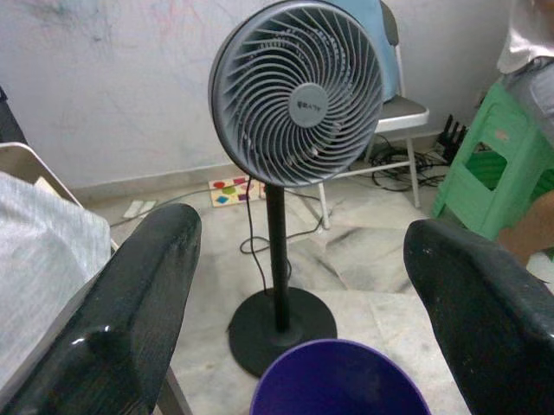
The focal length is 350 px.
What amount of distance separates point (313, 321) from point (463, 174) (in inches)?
28.29

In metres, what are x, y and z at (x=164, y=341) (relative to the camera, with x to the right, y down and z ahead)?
(-0.024, 0.028, 0.074)

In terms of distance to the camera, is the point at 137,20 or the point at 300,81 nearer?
the point at 300,81

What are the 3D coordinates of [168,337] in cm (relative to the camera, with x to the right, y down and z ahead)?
(-2.4, 2.8, 7.6)

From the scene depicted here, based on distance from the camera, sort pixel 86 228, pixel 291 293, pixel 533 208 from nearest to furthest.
1. pixel 86 228
2. pixel 533 208
3. pixel 291 293

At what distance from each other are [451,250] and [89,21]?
1.41 meters

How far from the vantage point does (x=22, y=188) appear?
0.28 m

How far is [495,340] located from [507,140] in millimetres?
1178

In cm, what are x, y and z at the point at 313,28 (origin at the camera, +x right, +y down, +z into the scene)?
(4.8, -24.7, 47.7)

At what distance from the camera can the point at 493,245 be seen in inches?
3.01

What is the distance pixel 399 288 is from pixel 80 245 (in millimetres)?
1003

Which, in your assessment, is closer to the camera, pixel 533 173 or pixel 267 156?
pixel 267 156

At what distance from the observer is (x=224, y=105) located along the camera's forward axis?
0.47 metres

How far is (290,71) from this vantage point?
18.99 inches

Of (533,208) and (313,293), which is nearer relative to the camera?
(533,208)

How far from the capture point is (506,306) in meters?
0.06

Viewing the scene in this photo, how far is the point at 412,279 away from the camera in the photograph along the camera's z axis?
100 mm

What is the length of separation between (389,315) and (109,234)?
0.90 meters

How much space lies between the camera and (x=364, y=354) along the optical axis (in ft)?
2.02

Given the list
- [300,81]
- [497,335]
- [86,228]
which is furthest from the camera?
[300,81]

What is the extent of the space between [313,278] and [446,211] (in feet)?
1.99

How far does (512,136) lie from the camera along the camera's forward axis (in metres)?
1.01

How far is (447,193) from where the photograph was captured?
4.192ft
